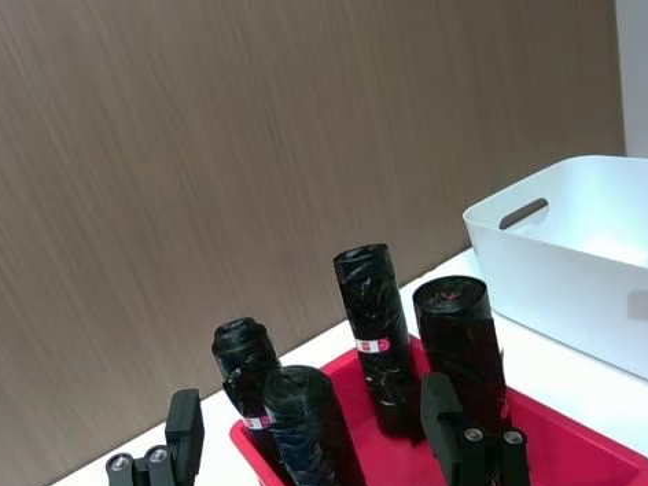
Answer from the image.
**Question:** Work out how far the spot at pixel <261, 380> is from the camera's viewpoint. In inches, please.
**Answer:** 15.0 in

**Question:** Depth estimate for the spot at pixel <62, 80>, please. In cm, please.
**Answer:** 46.6 cm

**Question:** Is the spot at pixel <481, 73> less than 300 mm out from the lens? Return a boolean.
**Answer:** false

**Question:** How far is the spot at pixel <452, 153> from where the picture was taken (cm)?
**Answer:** 70.8 cm

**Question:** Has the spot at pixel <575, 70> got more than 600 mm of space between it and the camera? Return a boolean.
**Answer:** true

